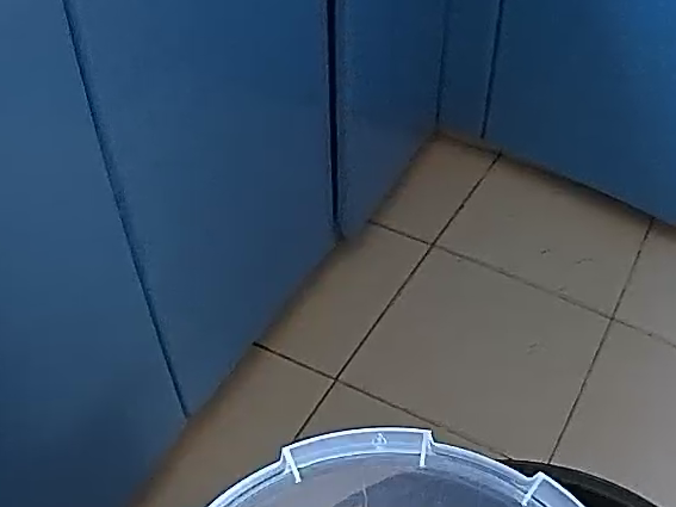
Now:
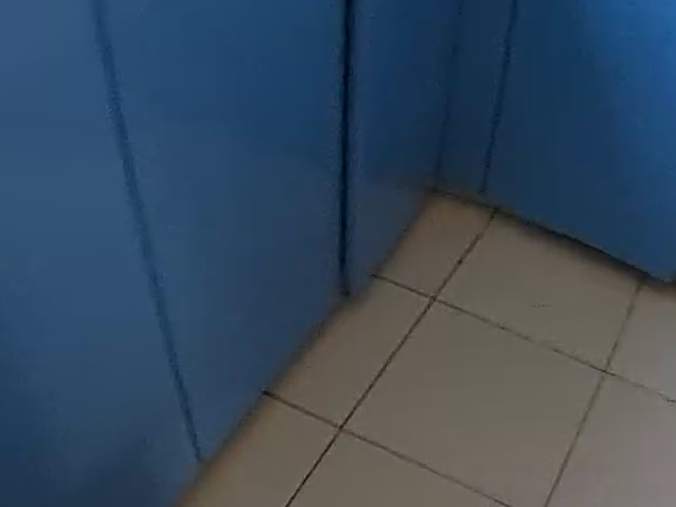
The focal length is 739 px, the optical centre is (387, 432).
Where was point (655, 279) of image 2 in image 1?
[664, 224]
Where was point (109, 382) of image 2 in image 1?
[80, 333]
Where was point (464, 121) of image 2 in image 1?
[461, 62]
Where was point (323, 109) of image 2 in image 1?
[307, 45]
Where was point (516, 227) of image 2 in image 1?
[519, 171]
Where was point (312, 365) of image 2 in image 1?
[306, 315]
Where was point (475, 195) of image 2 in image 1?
[475, 138]
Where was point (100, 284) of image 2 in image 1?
[66, 229]
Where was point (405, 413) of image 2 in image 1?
[403, 363]
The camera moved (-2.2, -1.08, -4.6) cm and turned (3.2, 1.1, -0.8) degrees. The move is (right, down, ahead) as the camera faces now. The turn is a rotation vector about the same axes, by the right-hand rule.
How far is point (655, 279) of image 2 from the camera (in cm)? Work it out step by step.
Match in image 1: (664, 224)
Lens distortion: too large to triangulate
Estimated depth ≈ 125.2 cm
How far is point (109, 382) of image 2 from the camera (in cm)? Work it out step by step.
Match in image 1: (80, 333)
Lens distortion: too large to triangulate
Estimated depth ≈ 66.1 cm
